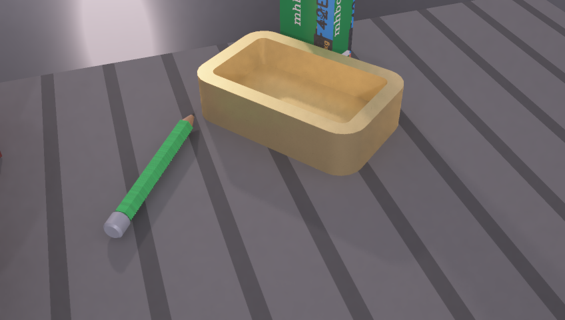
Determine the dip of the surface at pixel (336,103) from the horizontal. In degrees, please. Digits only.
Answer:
0
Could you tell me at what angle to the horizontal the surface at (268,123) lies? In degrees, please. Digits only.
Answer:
90
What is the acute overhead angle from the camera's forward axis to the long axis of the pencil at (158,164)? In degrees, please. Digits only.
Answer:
17
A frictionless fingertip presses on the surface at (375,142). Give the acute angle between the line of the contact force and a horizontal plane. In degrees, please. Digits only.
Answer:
0
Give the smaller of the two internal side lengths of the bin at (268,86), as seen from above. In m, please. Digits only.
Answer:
0.046
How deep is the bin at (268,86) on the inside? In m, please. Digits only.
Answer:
0.017
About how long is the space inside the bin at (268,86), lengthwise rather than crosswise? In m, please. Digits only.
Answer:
0.082
